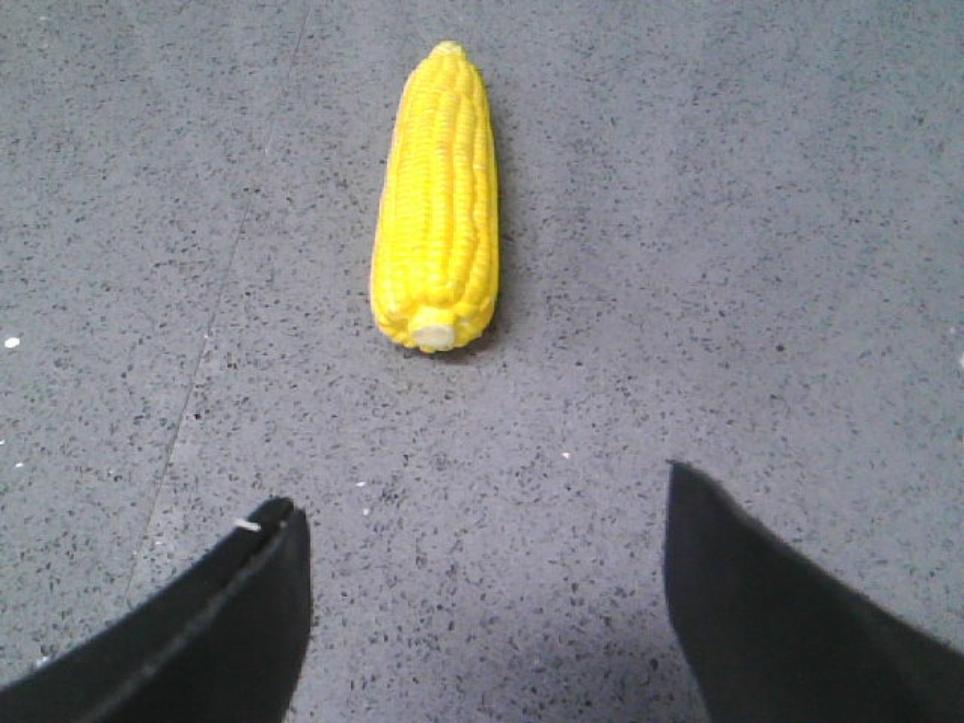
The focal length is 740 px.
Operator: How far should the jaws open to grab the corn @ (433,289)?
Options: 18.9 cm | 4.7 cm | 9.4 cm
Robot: 4.7 cm
